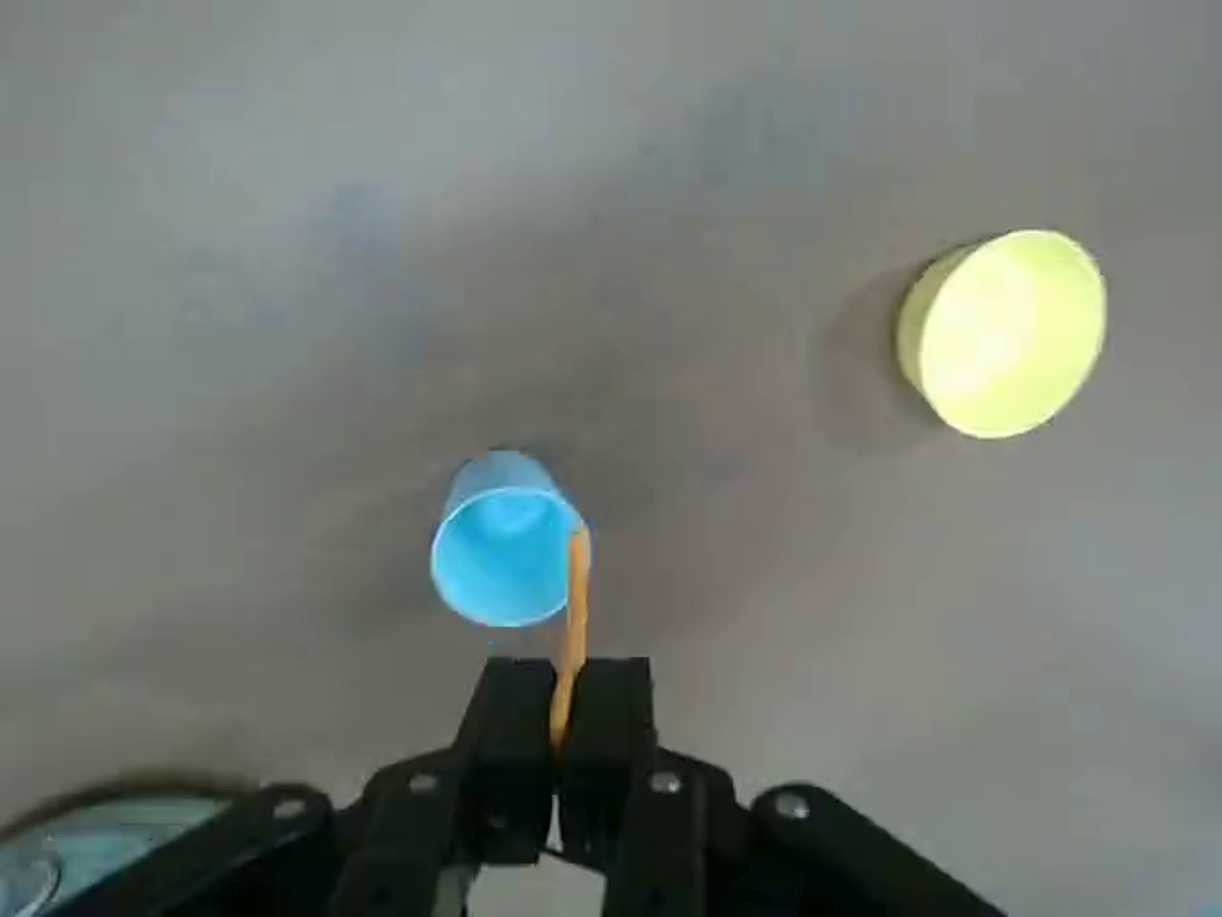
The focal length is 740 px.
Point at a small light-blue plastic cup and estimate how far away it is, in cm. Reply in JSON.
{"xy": [499, 564], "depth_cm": 41.8}
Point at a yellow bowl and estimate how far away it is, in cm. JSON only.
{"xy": [999, 335], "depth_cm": 46.3}
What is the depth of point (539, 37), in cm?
35.7
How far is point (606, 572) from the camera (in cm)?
46.7
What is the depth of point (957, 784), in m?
0.61
